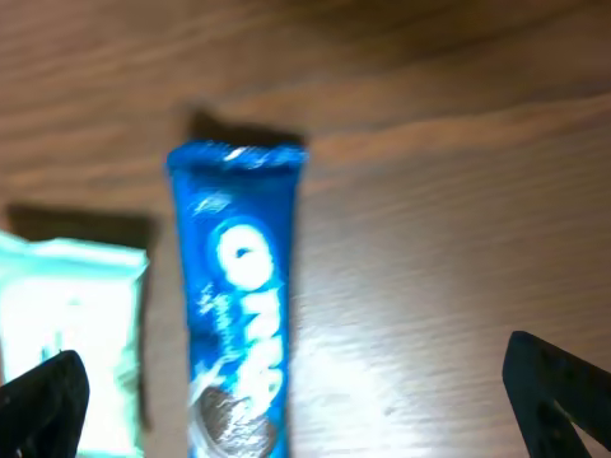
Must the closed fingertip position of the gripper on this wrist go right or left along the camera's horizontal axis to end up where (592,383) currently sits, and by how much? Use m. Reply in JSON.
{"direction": "right", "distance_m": 0.055}

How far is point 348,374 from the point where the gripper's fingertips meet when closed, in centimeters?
14.1

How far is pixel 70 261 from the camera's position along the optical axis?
0.201m

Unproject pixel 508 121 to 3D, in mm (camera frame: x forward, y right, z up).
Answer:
(195, 94, 50)

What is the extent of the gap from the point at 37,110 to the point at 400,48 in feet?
0.600

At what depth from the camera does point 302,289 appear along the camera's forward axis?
0.711 ft

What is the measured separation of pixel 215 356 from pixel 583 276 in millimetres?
184

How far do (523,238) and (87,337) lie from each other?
0.728ft

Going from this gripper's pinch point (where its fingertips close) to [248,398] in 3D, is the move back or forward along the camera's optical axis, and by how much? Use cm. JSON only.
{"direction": "forward", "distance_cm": 10.2}

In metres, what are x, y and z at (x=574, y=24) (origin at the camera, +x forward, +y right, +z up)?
(0.185, 0.118, 0.090)

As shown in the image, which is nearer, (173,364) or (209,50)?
(209,50)

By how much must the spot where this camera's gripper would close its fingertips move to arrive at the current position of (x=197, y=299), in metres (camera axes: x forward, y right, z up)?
(0.100, -0.047, 0.001)

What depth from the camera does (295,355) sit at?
0.225 m

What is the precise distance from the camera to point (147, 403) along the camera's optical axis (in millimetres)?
237

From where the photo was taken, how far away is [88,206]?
214 mm

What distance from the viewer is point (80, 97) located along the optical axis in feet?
0.662

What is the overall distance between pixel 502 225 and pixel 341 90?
10.1 centimetres

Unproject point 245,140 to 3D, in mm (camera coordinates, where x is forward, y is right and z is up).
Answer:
(203, -30, 44)

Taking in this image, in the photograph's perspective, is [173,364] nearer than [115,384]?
No

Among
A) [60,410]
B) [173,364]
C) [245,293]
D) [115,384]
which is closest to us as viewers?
[60,410]

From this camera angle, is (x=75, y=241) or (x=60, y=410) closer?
(x=60, y=410)

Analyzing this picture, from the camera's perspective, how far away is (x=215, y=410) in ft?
0.659

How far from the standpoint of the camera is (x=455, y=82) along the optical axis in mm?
192

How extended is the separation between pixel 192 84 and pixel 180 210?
6.4 cm

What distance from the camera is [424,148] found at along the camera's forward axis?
199 millimetres

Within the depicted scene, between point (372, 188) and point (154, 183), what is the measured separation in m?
0.111

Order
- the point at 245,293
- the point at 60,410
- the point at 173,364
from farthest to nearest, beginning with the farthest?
1. the point at 173,364
2. the point at 245,293
3. the point at 60,410
